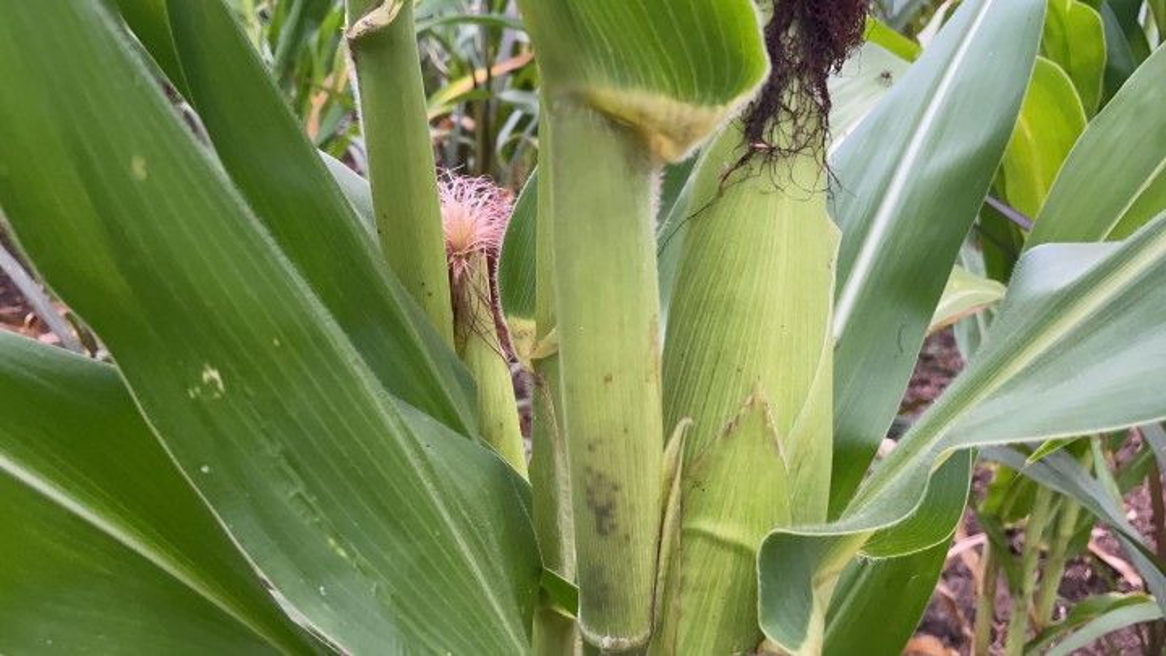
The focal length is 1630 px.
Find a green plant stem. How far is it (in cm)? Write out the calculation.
Position in the image: (608, 366)
Edge pixels: (588, 109), (622, 648)
Apparent size = sqrt((622 - 588)^2 + (648 - 109)^2) = 540 px
True size: about 16.0 cm
Distance from the camera = focal length * true size / apparent size = 1630 * 16.0 / 540 = 48.3 cm
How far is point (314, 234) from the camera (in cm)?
56.6
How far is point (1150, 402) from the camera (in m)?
0.503
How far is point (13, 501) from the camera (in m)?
0.531
